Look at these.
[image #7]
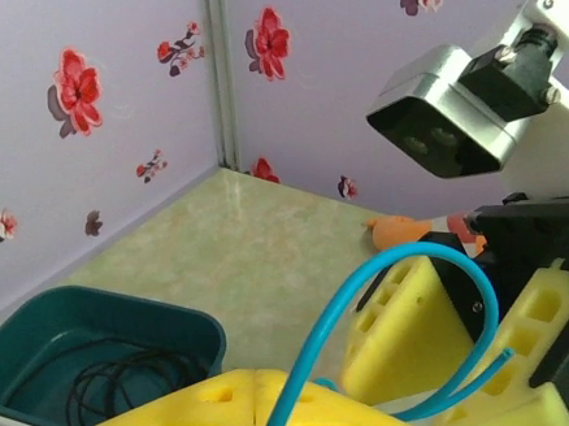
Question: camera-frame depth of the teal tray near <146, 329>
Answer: 22.3 inches

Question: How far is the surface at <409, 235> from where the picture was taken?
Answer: 25.5 inches

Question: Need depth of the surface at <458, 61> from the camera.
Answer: 6.5 inches

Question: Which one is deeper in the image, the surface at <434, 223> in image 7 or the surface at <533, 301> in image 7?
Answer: the surface at <434, 223> in image 7

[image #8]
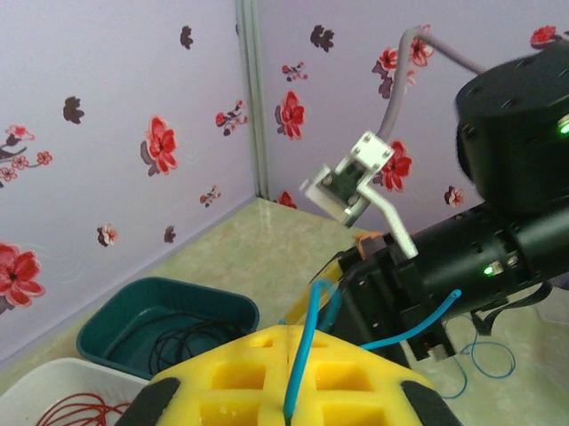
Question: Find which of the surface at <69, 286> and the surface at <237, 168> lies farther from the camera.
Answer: the surface at <237, 168>

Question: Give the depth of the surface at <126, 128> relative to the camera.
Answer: 25.1 inches

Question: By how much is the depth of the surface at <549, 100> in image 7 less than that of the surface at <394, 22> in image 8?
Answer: 19.0 inches

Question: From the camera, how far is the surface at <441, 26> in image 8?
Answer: 23.6 inches

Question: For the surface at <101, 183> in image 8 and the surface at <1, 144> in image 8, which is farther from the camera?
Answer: the surface at <101, 183> in image 8

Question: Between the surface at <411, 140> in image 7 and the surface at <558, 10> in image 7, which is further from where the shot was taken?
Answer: the surface at <411, 140> in image 7

